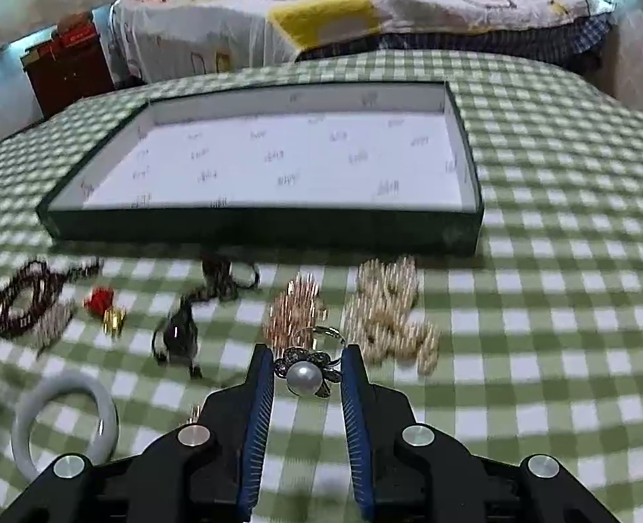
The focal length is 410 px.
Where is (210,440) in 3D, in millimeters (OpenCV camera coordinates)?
(-21, 34, 71)

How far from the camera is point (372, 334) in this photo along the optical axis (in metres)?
0.197

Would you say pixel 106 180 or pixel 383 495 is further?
pixel 106 180

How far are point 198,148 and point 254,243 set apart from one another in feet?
0.559

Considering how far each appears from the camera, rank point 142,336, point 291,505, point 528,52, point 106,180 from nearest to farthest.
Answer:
point 291,505 → point 142,336 → point 106,180 → point 528,52

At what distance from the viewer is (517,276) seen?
0.221 metres

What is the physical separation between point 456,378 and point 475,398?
0.045ft

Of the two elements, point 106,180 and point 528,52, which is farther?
point 528,52

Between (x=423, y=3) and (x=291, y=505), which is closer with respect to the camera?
(x=291, y=505)

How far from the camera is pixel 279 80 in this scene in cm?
48.4

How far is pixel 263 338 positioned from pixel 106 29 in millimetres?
2574

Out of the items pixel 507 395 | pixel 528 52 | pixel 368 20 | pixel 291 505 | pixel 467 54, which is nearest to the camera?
pixel 291 505

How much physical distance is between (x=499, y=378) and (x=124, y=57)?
2354 mm

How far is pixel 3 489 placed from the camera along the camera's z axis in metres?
0.144

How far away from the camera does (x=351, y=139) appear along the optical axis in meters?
0.350

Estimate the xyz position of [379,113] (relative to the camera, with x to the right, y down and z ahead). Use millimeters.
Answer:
(58, -146, 386)

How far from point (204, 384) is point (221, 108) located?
31.9 centimetres

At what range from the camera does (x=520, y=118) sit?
36.5cm

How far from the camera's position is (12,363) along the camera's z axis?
0.677 feet

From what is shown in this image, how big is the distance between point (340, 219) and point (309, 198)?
0.070 meters

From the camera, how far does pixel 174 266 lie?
258mm

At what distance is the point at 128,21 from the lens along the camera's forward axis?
155.2 cm

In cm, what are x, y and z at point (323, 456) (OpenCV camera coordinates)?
(0.1, 8.3, 16.1)
